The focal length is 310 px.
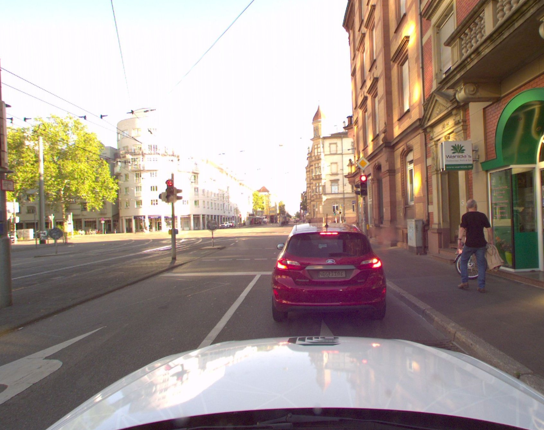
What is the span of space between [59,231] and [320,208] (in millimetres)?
49600

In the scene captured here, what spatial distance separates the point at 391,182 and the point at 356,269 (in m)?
11.0

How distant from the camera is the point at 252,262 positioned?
11548 millimetres

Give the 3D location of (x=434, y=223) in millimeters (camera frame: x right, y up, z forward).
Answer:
(5364, -285, 9678)

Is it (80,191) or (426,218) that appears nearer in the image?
(426,218)

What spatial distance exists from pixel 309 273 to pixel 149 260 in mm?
10257

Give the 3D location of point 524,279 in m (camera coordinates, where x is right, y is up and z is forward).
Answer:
(4.99, -1.26, 5.58)

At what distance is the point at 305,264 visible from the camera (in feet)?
13.8

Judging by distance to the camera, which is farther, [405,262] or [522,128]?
[405,262]

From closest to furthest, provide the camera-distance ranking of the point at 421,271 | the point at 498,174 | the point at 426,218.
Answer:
the point at 498,174, the point at 421,271, the point at 426,218

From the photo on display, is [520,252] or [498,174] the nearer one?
[520,252]

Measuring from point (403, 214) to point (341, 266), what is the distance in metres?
10.1

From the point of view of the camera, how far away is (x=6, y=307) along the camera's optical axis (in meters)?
5.88

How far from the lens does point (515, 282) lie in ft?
18.6

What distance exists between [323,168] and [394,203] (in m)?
49.2

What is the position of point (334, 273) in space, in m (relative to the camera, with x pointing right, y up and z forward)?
(0.87, -0.80, 4.22)

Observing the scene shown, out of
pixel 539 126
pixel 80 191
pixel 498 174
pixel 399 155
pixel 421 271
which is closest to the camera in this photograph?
pixel 539 126

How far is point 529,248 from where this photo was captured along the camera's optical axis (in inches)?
237

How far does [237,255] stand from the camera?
547 inches

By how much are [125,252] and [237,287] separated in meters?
12.3

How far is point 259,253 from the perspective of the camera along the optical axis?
1461 cm

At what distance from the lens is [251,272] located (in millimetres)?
9307

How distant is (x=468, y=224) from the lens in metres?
5.44
